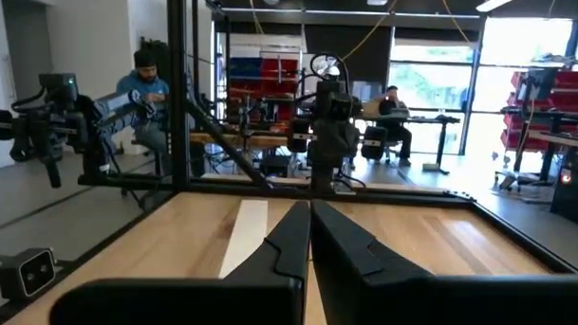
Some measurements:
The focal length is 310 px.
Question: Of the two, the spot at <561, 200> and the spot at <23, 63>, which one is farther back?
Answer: the spot at <23, 63>

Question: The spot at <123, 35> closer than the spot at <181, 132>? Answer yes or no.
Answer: no

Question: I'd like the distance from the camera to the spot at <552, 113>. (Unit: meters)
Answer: approx. 3.07 m

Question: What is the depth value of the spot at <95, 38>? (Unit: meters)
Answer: approx. 3.48 m

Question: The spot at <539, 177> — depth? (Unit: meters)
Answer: approx. 3.17 m

